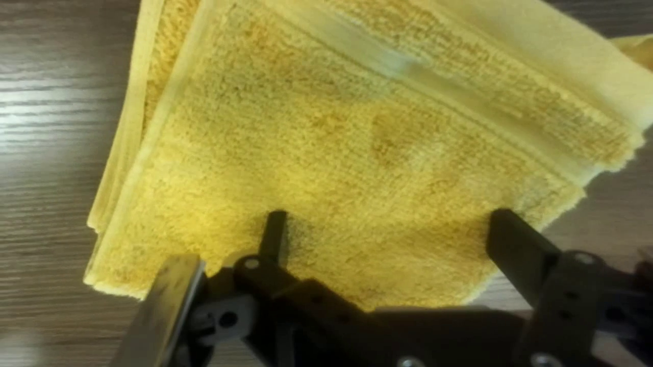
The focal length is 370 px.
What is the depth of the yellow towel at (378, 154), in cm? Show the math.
Physical size ≈ 19.6 cm
Endpoints: (110, 154), (632, 154)
Size in pixels = 632 − 110 = 522 px
Distance from the camera = focal length × physical size / size in pixels = 370 × 19.6 / 522 = 13.9 cm
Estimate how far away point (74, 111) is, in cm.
15.3
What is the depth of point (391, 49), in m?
0.127
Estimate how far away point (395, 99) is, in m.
0.136
